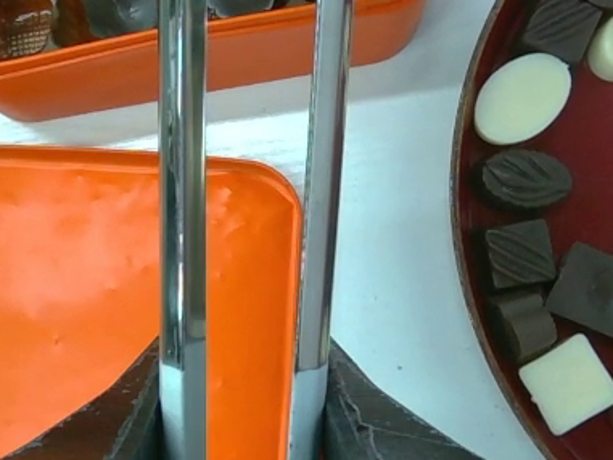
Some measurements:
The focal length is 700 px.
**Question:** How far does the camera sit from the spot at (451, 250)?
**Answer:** About 10.9 inches from the camera.

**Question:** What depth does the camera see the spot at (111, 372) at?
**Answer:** The spot at (111, 372) sits about 10.7 inches away.

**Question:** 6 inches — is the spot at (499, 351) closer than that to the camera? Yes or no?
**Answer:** no

